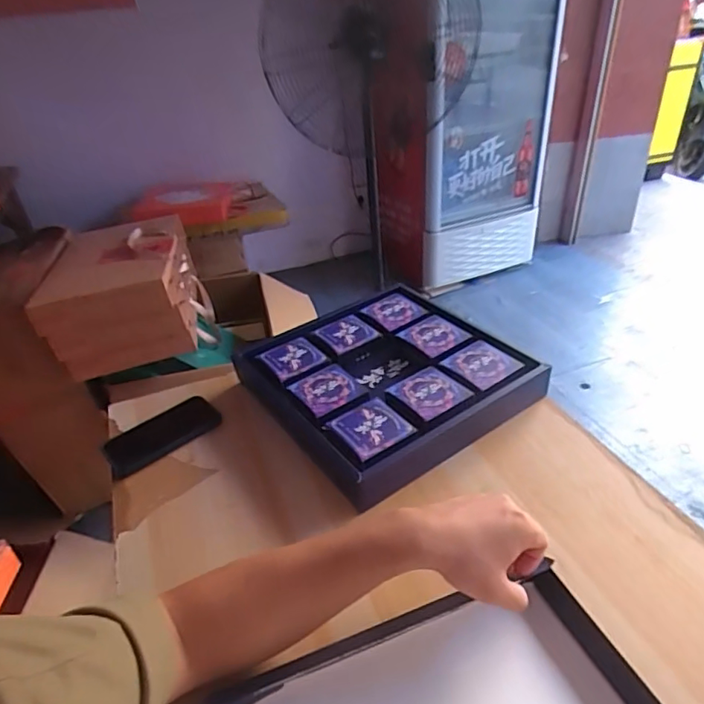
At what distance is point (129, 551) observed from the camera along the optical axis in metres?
0.627

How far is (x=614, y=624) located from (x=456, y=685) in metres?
0.172

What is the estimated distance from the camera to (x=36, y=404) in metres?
1.360

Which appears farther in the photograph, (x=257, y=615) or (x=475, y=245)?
(x=475, y=245)

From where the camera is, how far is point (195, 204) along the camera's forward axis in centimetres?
206.8

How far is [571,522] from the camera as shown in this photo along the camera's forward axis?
615 mm

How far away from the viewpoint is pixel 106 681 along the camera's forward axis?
360 mm

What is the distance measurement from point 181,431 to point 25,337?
2.305 ft

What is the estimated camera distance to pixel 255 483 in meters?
0.700

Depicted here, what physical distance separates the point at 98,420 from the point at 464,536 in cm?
121.6

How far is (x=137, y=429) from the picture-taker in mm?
762

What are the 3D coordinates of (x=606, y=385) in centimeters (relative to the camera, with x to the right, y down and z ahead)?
(99.5, 13.0, 208.4)

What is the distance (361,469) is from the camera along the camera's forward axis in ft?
2.034

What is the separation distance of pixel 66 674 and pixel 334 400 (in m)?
0.447

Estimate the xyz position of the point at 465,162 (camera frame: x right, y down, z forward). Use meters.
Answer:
(0.532, -0.887, 2.493)

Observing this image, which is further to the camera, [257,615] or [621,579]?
[621,579]

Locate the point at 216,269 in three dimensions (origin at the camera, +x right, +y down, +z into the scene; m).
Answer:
(-0.586, -0.360, 2.310)

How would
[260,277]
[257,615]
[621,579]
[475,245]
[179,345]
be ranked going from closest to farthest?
[257,615] < [621,579] < [179,345] < [260,277] < [475,245]

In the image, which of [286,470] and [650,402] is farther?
[650,402]

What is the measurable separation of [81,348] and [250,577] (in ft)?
3.287

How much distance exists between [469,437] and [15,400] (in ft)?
3.897

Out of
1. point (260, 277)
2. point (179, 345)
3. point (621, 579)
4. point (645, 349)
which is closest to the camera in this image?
point (621, 579)

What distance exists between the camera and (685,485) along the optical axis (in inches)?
65.32
